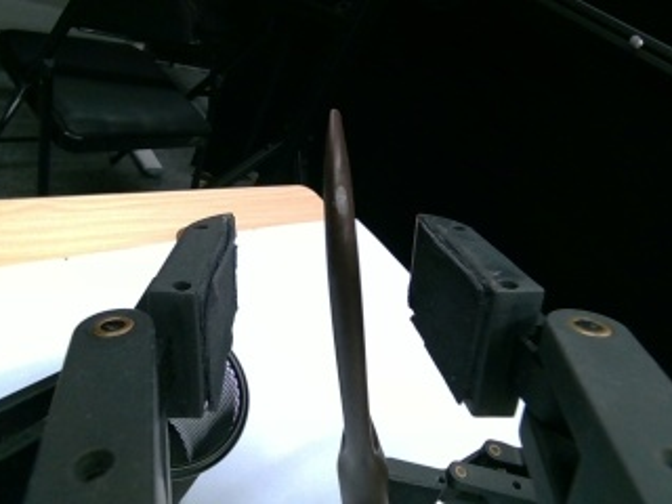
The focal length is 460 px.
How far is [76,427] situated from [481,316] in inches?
2.61

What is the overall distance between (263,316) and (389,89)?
1.066 m

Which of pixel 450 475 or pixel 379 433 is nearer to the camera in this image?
pixel 450 475

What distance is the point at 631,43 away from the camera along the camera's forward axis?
0.932 m

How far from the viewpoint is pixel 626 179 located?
3.267 feet

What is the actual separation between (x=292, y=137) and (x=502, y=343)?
55.88 inches

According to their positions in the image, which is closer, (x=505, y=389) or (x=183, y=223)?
(x=505, y=389)

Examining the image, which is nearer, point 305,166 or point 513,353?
point 513,353

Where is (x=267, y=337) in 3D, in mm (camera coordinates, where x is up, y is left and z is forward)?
(-76, 62, 406)

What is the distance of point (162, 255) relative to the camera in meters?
0.414

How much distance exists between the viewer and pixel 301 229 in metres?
0.560

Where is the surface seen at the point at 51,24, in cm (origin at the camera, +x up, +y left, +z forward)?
(70.8, 88.2, 133.1)

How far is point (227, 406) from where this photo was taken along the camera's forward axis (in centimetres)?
23.7

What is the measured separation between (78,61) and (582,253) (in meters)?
1.227

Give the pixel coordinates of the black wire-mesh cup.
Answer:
(213, 414)

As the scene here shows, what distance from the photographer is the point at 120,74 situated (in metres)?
1.051

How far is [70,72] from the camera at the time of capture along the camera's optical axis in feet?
3.164

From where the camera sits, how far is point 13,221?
378 millimetres
